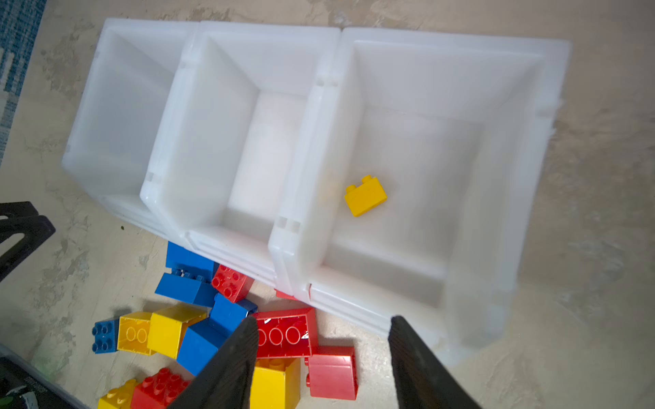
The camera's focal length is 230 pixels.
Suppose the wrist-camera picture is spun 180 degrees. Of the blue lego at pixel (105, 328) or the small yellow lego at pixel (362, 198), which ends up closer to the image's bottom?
The small yellow lego.

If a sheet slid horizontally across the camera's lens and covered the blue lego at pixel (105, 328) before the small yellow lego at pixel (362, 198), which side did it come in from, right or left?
Left.

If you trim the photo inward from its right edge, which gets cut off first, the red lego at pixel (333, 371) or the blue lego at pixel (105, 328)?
The red lego.

